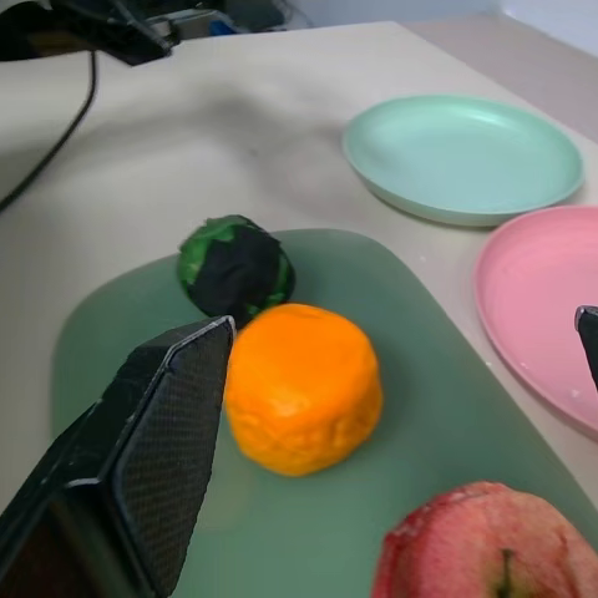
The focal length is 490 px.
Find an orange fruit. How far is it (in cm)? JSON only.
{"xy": [304, 395], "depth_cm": 19.3}
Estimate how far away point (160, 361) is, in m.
0.073
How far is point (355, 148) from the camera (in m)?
0.424
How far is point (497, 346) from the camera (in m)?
0.264
